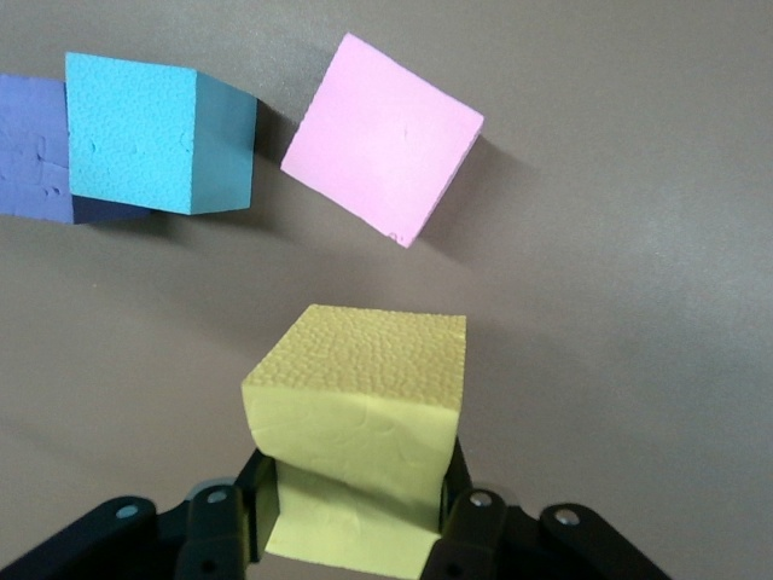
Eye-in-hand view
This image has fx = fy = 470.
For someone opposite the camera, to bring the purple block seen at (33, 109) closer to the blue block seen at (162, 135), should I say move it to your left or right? left
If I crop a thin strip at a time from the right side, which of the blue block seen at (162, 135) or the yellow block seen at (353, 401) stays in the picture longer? the blue block
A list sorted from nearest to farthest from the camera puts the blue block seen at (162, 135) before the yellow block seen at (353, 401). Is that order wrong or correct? wrong
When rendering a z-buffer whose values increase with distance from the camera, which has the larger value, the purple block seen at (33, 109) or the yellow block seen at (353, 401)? the purple block
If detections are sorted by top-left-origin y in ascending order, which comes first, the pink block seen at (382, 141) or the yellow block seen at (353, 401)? the pink block
